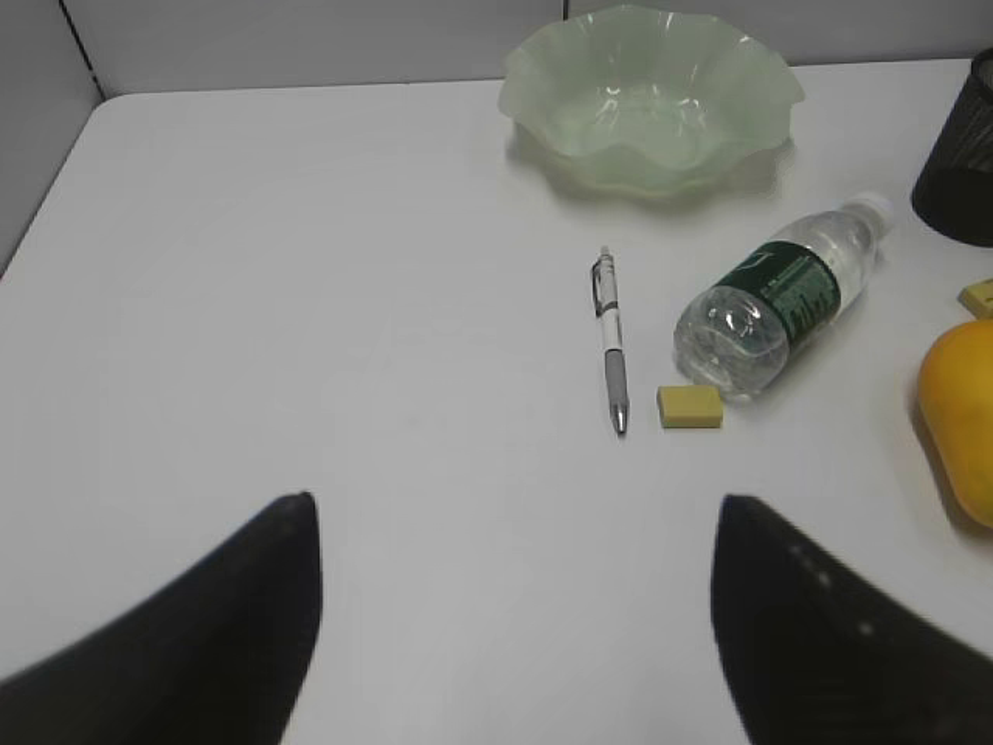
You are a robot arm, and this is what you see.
<question>Of the yellow eraser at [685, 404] and the bottle, which object has the smaller physical size?</question>
<answer>yellow eraser</answer>
<question>Where the bottle is the reference, is the yellow mango right or left of it in the photo?</question>
<answer>right</answer>
<question>Is the yellow mango to the right of the yellow eraser or to the left of it, in the image?</question>
<answer>right</answer>
